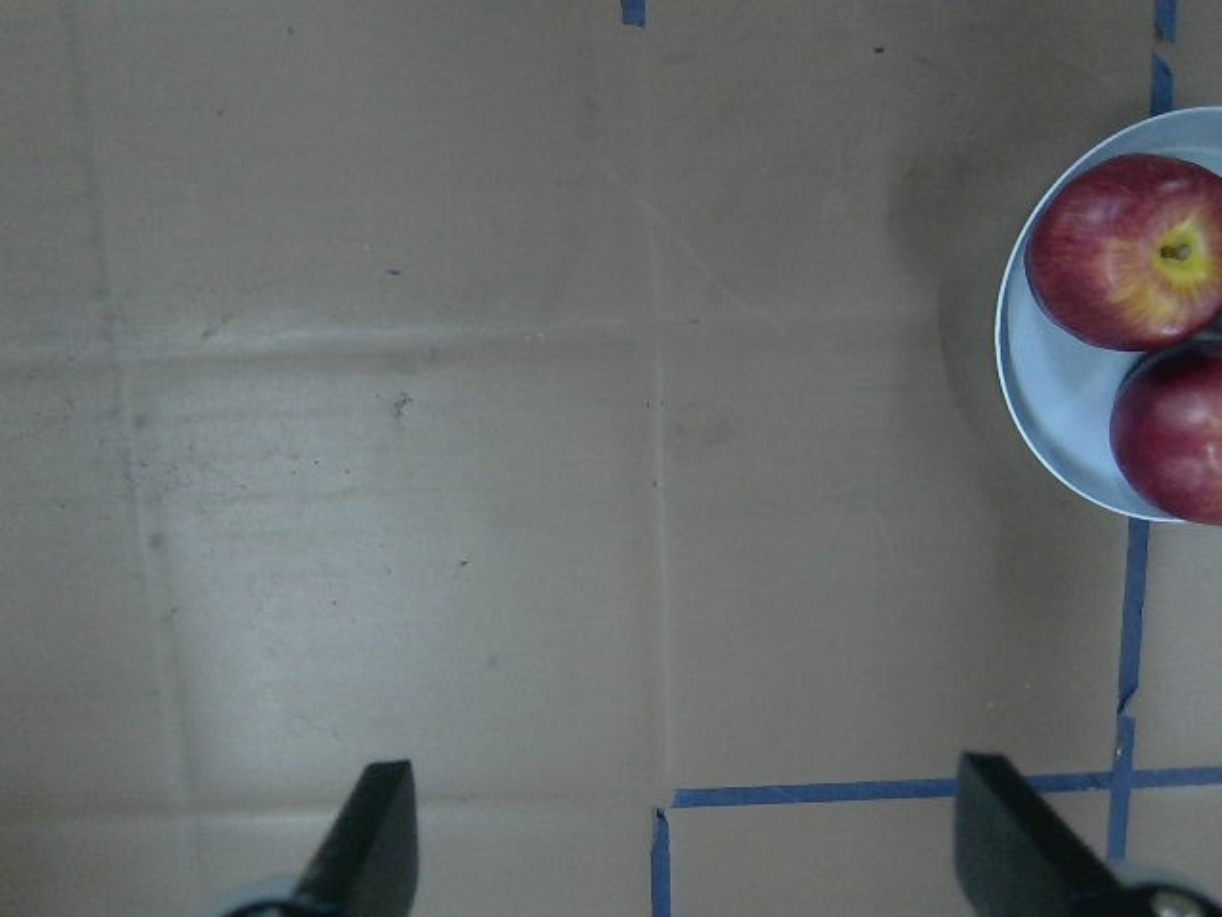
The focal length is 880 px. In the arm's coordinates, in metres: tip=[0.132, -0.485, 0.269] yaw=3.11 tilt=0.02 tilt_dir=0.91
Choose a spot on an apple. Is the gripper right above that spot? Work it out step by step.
Apple: pixel (1127, 243)
Spot straight below the gripper: (648, 520)
Gap right in the image ≈ 0.184 m
Gap up in the image ≈ 0.120 m
Image right, in the arm's axes = (cos(yaw), sin(yaw)) = (cos(3.11), sin(3.11)) = (-1.000, 0.032)
Image up, in the arm's axes = (-sin(yaw), cos(yaw)) = (-0.032, -1.000)
Move = gap right · image right + gap up · image up = 0.184 · (-1.000, 0.032) + 0.120 · (-0.032, -1.000) = (-0.188, -0.114) m
New position = tip + move = (0.132, -0.485) + (-0.188, -0.114) = (-0.056, -0.599) m
Distance to move = √((-0.188)² + (-0.114)²) = 0.220 m
Lined up (within 0.02 m)? 0.220 ≥ 0.02, so no
